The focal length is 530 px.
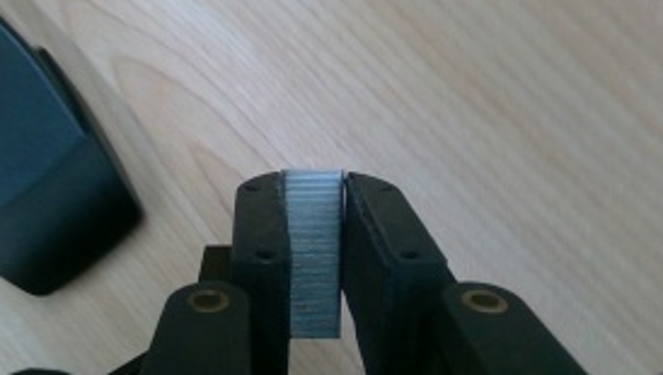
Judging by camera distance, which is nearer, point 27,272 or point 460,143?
point 27,272

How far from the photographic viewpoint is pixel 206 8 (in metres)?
0.165

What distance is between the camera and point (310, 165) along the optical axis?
16.0 centimetres

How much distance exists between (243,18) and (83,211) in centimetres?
7.8

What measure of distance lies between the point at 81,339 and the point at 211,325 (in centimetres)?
10.4

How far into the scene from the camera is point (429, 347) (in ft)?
0.246

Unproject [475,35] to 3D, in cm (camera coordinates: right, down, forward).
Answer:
(4.5, -4.8, 17.3)

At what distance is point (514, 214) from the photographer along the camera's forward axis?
16.5 cm

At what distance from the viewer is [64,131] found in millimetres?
138

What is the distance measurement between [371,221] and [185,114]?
0.093m

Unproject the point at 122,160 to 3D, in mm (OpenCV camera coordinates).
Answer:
(-64, -8, 154)

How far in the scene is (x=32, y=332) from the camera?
0.143 metres

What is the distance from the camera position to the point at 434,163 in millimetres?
165

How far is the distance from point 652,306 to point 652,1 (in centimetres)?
9.6

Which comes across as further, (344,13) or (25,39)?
(344,13)

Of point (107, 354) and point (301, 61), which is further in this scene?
point (301, 61)

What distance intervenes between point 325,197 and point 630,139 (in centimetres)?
11.8

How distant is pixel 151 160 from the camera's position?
0.510ft

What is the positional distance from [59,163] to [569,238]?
14.9cm

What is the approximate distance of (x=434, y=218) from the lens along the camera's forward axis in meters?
0.162

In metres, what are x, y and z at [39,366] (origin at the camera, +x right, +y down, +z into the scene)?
(-0.084, 0.052, 0.142)
